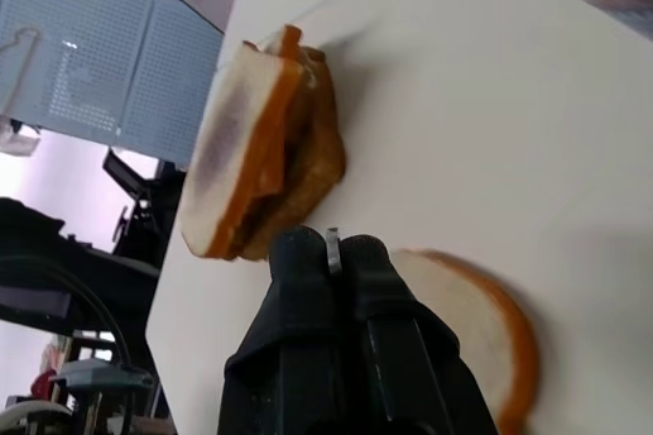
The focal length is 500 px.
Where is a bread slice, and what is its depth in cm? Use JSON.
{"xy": [243, 120], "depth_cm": 29.0}
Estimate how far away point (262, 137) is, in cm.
27.8
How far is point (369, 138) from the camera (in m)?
0.272
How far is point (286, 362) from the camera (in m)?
0.062
